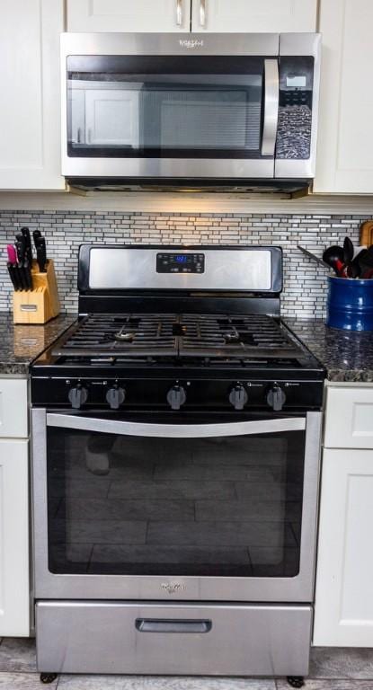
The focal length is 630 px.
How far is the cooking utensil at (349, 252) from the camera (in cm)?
214.8
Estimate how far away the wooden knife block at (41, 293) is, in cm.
211.7
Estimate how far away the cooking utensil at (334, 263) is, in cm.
219.5
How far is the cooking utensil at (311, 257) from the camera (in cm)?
225.0
